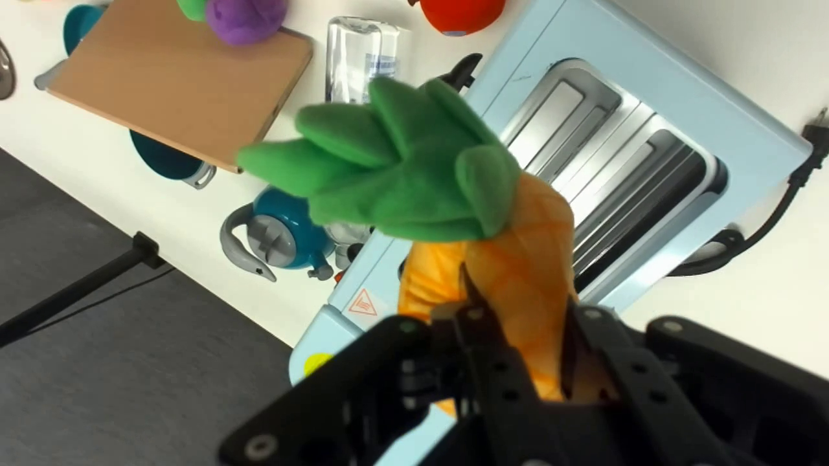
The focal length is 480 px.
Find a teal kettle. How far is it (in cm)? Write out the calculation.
Pixel: (292, 244)
Edges: (228, 217), (327, 256)
Size in the image = √((327 - 228)² + (256 - 217)²) = 106 px
Actual size ≈ 13.0 cm
Depth = focal length · actual size / size in the image = 480 · 13.0 / 106 = 58.9 cm
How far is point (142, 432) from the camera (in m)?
1.017
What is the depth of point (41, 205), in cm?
135.2
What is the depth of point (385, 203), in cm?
14.4
